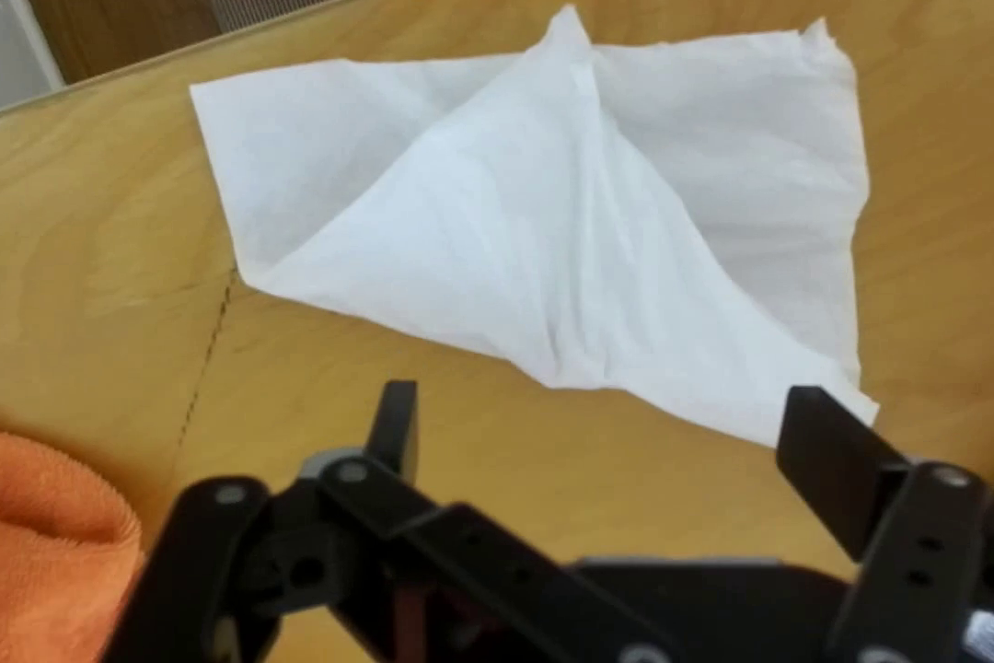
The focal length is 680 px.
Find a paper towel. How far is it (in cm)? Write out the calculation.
Position in the image: (468, 239)
Edges: (220, 197), (852, 238)
Apparent span = √((852 − 220)² + (238 − 197)²) = 633 px
Real span ≈ 21.3 cm
Distance = focal length × real span / apparent span = 680 × 21.3 / 633 = 22.9 cm
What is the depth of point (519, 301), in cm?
23.1
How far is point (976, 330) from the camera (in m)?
0.25
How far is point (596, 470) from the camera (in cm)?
25.9
